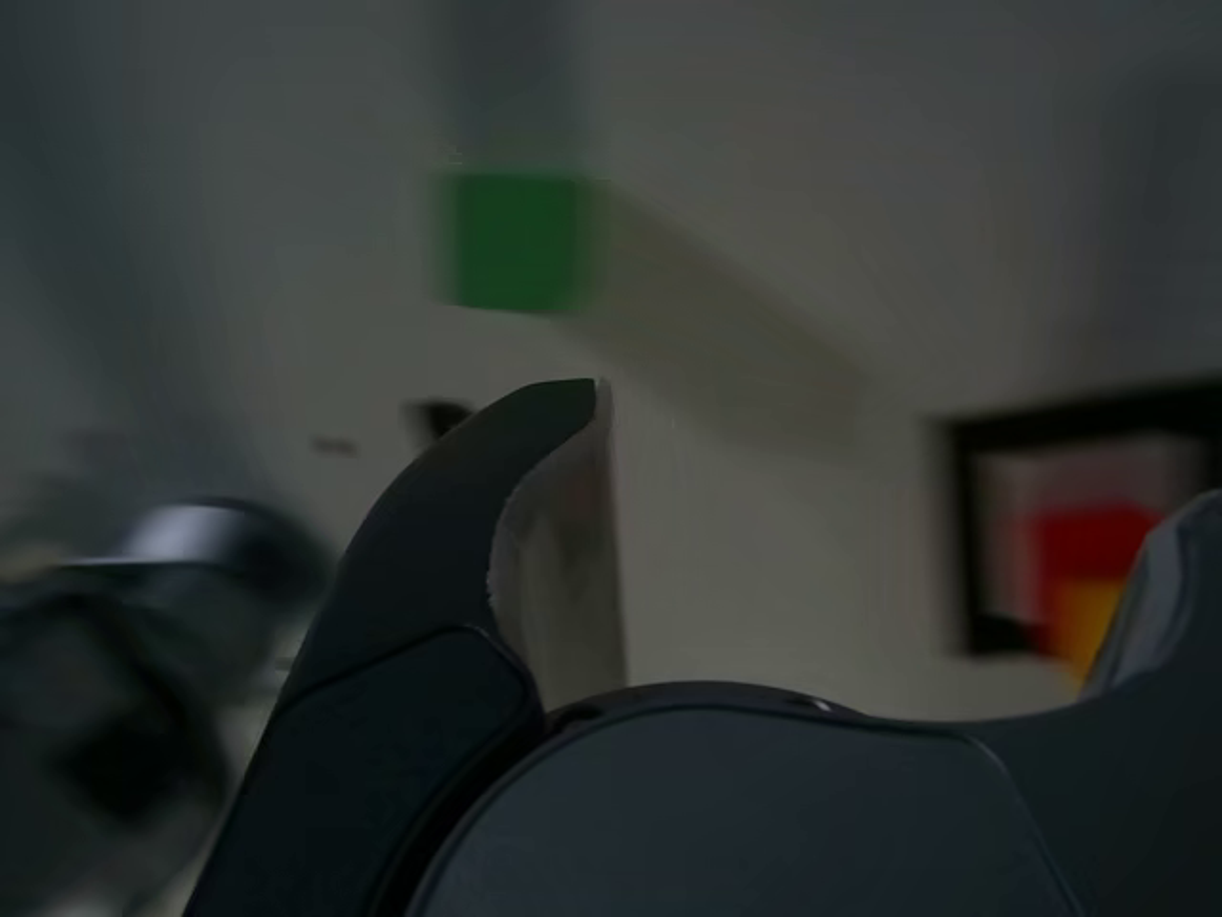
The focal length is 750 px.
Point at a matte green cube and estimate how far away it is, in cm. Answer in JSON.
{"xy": [516, 253], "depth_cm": 22.7}
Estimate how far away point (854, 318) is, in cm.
25.3
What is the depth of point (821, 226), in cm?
24.3
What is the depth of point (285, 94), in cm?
25.5
